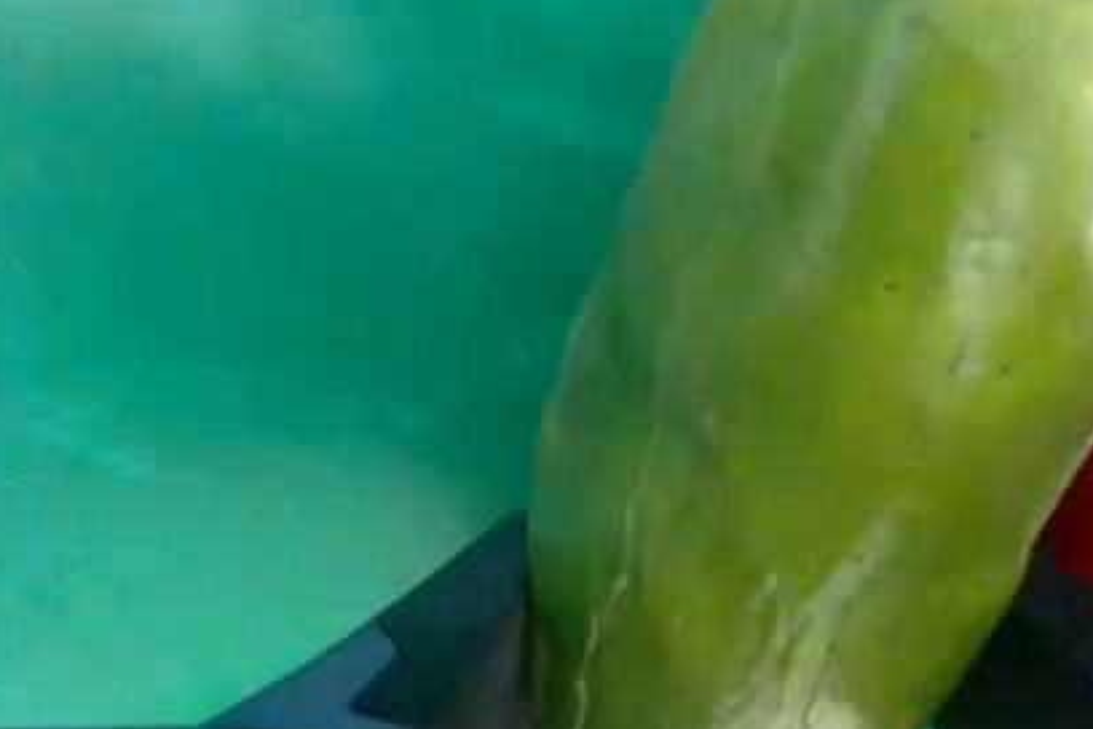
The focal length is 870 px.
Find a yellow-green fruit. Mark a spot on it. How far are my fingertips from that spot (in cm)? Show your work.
Where the fingertips would meet: pixel (751, 559), depth ≈ 10.9 cm
Yellow-green fruit: pixel (826, 411), depth ≈ 7.0 cm
Ahead = object depth − fingertip depth = 7.0 − 10.9 = -3.9 cm
Right of the fingertips ≈ 0.2 cm
Down from the fingertips ≈ -1.8 cm
Straight-line distance = √(ahead² + right² + down²) = √((-3.9)² + 0.2² + (-1.8)²) = 4.3 cm
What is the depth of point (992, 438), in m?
0.07
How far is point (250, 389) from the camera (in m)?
0.11
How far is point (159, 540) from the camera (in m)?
0.12
